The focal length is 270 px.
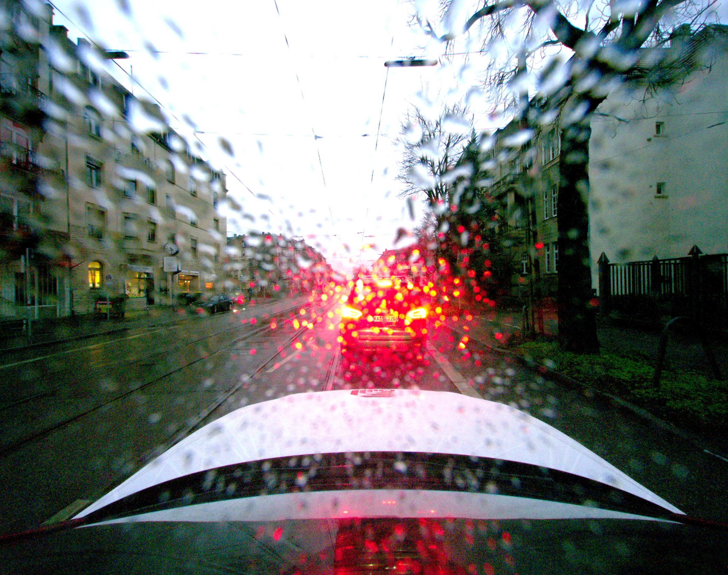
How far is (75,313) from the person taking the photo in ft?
55.8

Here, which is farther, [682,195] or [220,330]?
[682,195]

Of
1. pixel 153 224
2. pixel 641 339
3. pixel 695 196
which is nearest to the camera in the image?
pixel 641 339

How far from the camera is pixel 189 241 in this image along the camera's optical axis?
2945cm

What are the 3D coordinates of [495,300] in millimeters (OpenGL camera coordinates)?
(7635, -890, -16508)

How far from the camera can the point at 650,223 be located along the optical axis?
1732 centimetres

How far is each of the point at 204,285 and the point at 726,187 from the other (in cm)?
4289

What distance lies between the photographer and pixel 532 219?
6665 millimetres

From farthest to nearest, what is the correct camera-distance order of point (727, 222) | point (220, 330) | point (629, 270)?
point (727, 222) → point (220, 330) → point (629, 270)

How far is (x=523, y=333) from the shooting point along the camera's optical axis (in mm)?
7706

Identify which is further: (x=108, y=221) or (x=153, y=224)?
(x=153, y=224)

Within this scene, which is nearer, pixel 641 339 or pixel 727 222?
pixel 641 339

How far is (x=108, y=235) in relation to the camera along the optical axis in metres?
19.6

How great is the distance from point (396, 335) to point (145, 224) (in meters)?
25.2

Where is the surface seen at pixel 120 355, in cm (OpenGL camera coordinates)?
(-629, -173, -690)

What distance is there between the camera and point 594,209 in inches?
674

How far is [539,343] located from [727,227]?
18.5 meters

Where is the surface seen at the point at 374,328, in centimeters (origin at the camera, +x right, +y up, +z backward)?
(10, -80, -524)

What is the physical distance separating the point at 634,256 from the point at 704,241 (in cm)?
309

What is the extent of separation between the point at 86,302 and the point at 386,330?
22599mm

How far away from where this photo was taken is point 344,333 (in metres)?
5.33

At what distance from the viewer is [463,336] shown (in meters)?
8.70

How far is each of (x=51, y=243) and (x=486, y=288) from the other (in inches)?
1011
